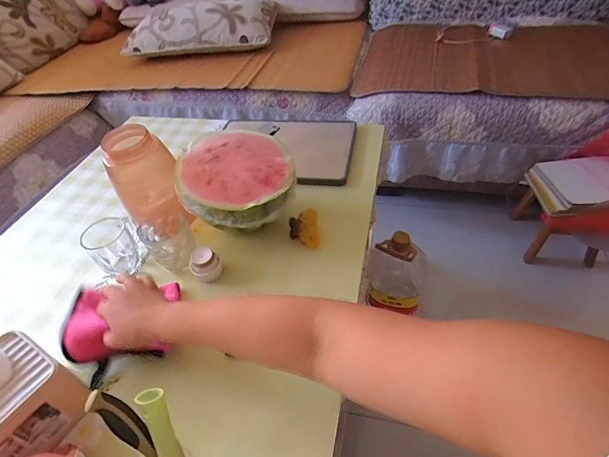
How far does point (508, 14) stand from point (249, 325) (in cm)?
203.1

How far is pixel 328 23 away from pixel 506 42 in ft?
2.58

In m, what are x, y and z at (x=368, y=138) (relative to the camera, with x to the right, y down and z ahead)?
(0.155, -0.219, 0.862)

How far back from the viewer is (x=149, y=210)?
2.088ft

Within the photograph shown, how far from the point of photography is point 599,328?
119.4cm

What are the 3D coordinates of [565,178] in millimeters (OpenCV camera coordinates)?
(820, -158, 1112)

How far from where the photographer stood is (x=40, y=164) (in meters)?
1.25

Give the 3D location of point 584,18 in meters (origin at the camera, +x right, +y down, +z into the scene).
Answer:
(1.228, -0.921, 1.552)

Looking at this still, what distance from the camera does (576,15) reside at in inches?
62.61

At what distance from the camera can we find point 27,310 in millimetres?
614

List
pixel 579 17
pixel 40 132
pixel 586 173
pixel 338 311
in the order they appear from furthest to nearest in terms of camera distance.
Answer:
pixel 579 17 → pixel 40 132 → pixel 586 173 → pixel 338 311

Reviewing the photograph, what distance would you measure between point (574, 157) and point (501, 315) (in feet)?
1.88

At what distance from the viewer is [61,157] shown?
1319mm

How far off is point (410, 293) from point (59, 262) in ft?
2.63

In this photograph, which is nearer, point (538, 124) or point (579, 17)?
point (538, 124)

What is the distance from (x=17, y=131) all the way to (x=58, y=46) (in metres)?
0.80

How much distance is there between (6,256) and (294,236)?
0.60m

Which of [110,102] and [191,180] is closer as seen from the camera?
[191,180]

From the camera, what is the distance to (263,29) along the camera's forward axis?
1.44m

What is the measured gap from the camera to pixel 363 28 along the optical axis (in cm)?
162.5

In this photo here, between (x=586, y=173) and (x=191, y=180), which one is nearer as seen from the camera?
(x=191, y=180)

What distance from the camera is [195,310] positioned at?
0.42 meters

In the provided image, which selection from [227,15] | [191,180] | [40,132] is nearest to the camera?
[191,180]
